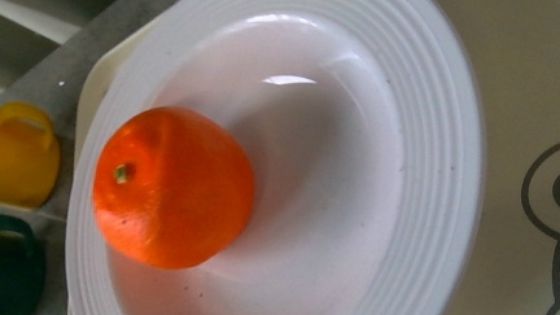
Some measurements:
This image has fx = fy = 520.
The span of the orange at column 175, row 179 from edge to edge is 72 mm.
